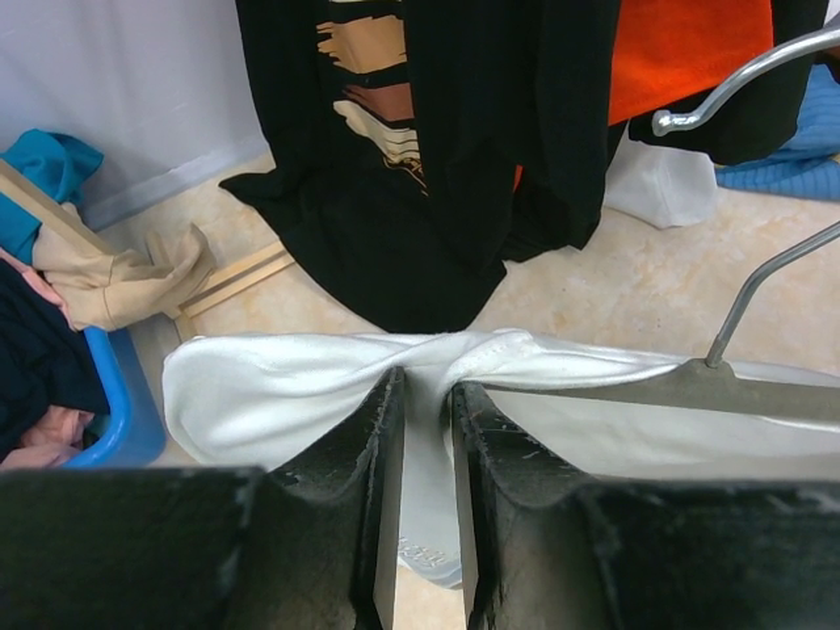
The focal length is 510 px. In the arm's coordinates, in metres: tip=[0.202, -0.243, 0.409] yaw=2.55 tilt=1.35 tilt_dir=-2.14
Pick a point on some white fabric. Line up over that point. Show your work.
White fabric: at (250, 400)
Where the gripper would land: (430, 381)
Offset right in the image ~ -0.057 m
Offset up in the image ~ -0.002 m
Image right, in the arm's axes = (cos(yaw), sin(yaw)) = (cos(2.55), sin(2.55)) = (-0.830, 0.558)
Image up, in the arm's axes = (-sin(yaw), cos(yaw)) = (-0.558, -0.830)
Move = offset right * image right + offset up * image up = -0.057 * (-0.830, 0.558) + (-0.002) * (-0.558, -0.830) = (0.048, -0.030) m
Target = tip + move = (0.202, -0.243) + (0.048, -0.030) = (0.250, -0.273) m
Distance to move = sqrt(0.048**2 + (-0.030)**2) = 0.057 m
Lined up to begin with (within 0.02 m)? 0.057 >= 0.02, so no
